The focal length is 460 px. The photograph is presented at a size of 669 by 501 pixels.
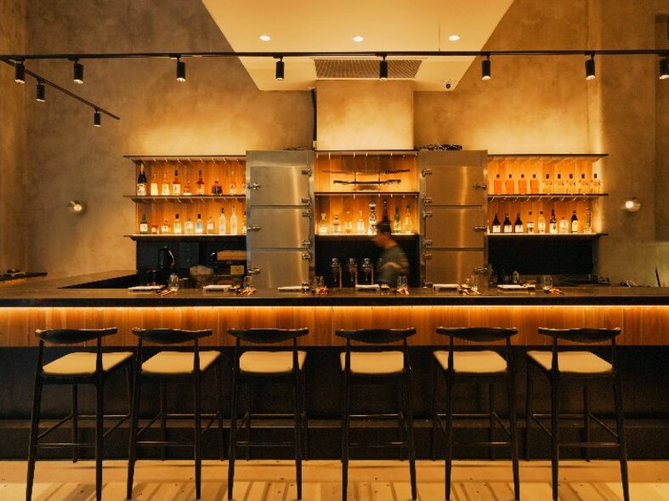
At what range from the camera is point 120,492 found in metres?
2.92

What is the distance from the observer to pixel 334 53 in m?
4.19

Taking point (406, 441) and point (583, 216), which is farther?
point (583, 216)

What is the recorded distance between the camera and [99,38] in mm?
6212

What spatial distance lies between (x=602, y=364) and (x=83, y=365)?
126 inches

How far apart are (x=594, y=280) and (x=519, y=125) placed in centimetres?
220

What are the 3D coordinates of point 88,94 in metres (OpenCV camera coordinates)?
(-3.28, -2.08, 6.24)

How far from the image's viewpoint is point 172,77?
6221 mm

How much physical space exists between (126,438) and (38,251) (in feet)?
13.4

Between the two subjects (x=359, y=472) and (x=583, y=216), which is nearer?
(x=359, y=472)

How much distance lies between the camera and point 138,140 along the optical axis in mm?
6218

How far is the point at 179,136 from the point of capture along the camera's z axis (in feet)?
20.3

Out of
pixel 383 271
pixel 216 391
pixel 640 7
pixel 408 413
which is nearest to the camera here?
pixel 408 413

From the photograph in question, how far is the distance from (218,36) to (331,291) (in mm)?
4497

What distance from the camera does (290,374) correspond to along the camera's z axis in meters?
2.70

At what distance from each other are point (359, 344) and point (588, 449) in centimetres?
178

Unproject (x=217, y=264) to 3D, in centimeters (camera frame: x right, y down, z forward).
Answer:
(-149, 18, 591)

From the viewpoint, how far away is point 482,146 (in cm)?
602

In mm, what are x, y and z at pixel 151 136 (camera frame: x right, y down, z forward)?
(-2433, -1524, 6205)

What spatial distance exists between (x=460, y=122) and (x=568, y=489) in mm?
4506

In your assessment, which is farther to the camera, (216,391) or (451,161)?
(451,161)

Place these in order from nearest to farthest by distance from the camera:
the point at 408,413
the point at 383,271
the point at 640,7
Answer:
the point at 408,413 < the point at 383,271 < the point at 640,7

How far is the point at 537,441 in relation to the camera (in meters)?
3.23
